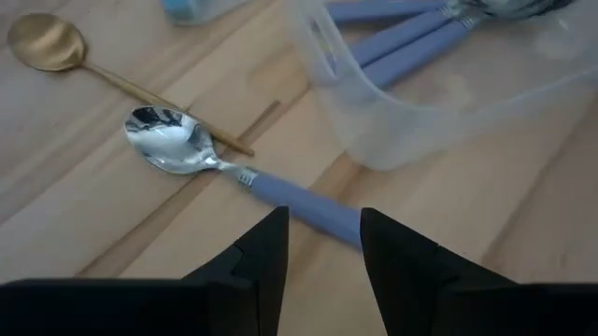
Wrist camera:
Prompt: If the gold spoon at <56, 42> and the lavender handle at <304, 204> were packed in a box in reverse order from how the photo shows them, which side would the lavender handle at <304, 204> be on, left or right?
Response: left

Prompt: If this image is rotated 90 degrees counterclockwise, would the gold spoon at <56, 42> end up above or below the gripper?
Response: below

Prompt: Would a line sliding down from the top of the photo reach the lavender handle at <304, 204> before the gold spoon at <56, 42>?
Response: no

